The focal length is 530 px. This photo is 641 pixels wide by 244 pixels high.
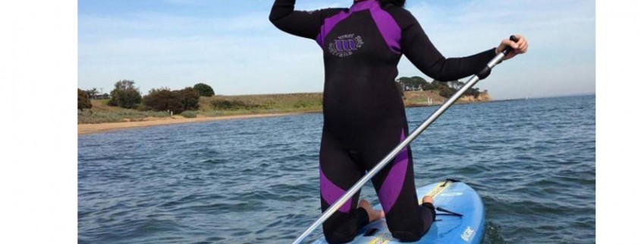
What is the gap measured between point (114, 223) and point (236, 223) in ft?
5.83

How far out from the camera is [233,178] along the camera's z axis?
11.2m

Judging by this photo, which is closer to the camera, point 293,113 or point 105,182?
point 105,182

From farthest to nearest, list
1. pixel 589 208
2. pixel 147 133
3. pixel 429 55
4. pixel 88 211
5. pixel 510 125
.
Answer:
1. pixel 147 133
2. pixel 510 125
3. pixel 88 211
4. pixel 589 208
5. pixel 429 55

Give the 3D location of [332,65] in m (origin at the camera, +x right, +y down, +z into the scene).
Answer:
(0.07, -0.34, 3.22)

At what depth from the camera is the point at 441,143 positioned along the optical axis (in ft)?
55.6

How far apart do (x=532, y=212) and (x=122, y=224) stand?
5.39 metres

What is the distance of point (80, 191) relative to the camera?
10.2m

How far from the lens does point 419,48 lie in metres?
3.03

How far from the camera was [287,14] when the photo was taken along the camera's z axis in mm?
3350

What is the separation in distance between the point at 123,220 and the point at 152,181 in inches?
161

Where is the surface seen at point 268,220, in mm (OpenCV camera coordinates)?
(-672, 1285, 6863)

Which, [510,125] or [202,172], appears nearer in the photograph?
[202,172]

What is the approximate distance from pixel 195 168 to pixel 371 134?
11064mm

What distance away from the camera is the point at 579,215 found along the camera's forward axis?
644cm

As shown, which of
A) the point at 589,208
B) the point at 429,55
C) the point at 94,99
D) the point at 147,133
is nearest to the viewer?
the point at 429,55

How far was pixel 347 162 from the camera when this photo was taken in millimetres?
3342

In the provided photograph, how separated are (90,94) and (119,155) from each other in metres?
60.1

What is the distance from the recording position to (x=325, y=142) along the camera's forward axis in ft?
11.1

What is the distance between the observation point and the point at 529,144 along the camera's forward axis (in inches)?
589

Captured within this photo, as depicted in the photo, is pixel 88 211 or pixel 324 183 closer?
pixel 324 183

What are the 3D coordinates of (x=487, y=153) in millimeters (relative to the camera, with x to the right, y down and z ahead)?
(4125, 788, 13016)

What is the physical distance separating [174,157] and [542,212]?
41.0 feet
